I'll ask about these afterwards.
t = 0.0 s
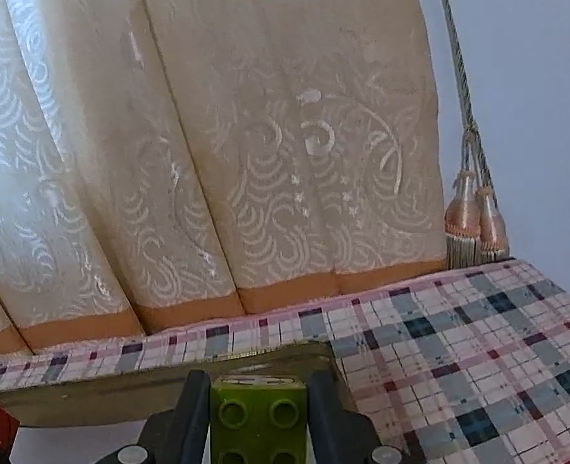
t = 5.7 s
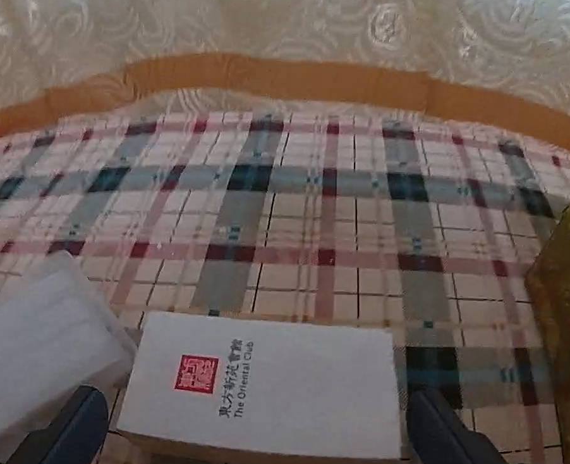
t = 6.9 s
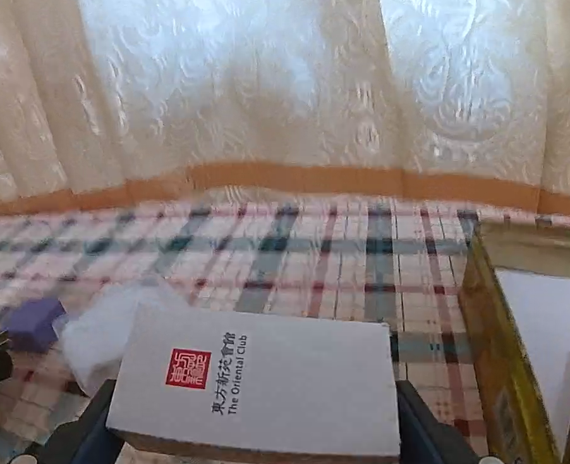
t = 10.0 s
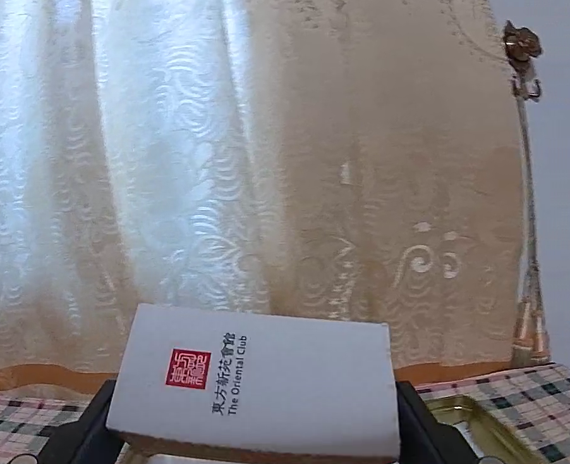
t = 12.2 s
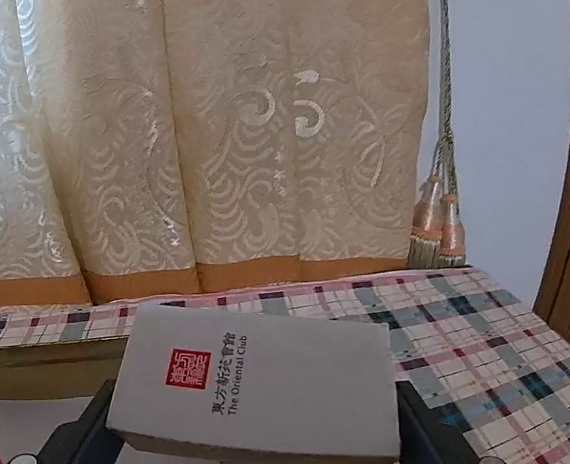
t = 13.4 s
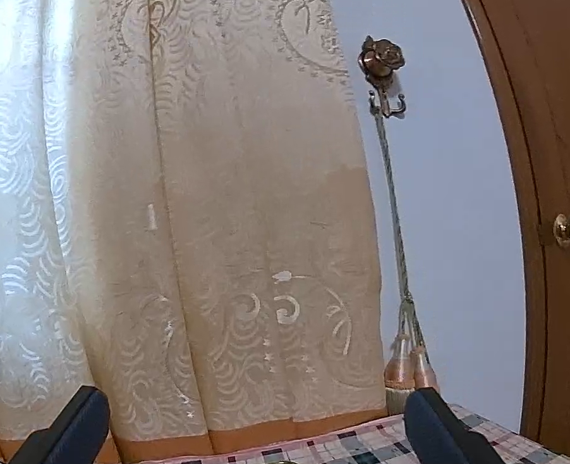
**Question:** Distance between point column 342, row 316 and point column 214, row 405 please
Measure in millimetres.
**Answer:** 161 millimeters.

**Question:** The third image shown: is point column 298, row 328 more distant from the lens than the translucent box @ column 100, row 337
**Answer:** No.

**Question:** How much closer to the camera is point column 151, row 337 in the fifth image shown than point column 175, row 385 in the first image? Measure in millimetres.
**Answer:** 122 millimeters.

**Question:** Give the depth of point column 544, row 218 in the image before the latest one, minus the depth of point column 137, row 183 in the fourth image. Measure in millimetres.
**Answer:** 99 millimeters.

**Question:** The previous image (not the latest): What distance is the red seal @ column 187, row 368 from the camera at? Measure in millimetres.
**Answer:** 96 millimeters.

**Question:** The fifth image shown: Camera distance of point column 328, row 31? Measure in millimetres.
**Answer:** 263 millimeters.

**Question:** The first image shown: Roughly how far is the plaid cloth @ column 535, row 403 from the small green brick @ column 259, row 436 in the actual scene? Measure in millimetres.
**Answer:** 195 millimeters.

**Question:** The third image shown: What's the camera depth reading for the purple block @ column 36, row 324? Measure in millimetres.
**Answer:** 208 millimeters.

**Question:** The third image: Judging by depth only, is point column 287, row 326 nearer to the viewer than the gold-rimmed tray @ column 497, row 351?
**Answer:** Yes.

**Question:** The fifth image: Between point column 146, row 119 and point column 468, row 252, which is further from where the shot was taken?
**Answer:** Point column 468, row 252.

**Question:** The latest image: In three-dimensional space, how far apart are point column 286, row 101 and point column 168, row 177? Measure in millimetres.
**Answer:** 140 millimeters.

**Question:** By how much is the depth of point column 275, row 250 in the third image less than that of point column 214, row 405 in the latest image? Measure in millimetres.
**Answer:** 54 millimeters.

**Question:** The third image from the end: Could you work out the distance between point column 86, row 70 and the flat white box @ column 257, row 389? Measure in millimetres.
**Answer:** 411 millimeters.

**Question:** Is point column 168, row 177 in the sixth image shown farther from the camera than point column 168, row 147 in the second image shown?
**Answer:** Yes.

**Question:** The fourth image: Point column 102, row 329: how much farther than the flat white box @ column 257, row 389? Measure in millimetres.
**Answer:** 307 millimeters.

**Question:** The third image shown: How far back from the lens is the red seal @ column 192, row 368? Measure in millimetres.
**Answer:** 96 millimeters.

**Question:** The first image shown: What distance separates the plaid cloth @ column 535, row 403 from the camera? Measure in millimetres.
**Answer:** 191 millimeters.

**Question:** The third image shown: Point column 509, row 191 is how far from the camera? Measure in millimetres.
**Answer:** 339 millimeters.

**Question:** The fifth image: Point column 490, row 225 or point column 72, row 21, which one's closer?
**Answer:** Point column 72, row 21.

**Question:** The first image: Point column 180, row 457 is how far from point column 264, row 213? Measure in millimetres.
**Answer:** 254 millimeters.

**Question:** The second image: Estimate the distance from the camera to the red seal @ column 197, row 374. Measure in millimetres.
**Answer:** 100 millimeters.

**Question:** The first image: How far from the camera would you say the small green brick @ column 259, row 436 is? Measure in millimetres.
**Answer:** 103 millimeters.

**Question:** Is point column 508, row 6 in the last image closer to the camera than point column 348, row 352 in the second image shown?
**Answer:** No.

